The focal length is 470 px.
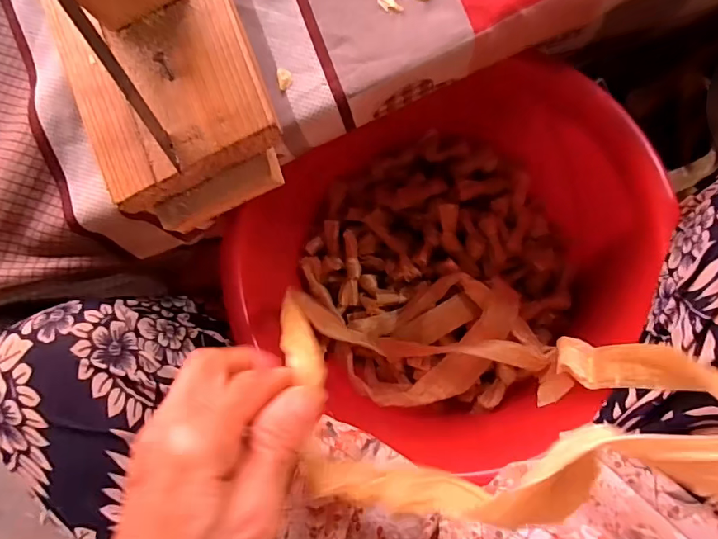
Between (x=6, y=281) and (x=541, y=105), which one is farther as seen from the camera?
(x=541, y=105)

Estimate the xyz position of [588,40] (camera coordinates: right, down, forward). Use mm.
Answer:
(209, -209, 423)

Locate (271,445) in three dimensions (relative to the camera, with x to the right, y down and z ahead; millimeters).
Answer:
(-36, 72, 191)

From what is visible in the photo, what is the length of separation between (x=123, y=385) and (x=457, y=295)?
0.283 metres

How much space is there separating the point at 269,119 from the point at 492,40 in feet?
0.433

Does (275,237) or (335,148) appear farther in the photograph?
(335,148)

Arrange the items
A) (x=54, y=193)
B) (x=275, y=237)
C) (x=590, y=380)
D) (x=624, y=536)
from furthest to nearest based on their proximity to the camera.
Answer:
1. (x=275, y=237)
2. (x=590, y=380)
3. (x=54, y=193)
4. (x=624, y=536)

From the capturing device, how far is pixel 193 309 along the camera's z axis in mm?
378

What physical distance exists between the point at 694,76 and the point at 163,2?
0.572 metres

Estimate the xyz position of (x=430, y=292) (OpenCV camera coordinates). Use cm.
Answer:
(6.7, 2.2, 43.1)

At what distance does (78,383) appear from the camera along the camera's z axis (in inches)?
9.62

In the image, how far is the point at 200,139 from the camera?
225 mm

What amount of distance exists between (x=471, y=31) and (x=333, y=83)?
0.259 ft

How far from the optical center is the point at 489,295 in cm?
41.0

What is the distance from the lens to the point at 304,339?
25.0cm

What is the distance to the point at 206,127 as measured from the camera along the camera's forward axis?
22.6cm

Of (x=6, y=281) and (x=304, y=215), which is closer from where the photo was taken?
(x=6, y=281)

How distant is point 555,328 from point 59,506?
0.399 m

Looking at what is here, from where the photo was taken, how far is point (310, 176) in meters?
0.455

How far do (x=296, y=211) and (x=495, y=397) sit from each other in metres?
0.254

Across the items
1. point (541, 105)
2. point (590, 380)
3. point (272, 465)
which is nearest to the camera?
point (272, 465)

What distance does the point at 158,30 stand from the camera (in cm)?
23.0

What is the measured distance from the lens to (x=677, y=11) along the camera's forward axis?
425mm
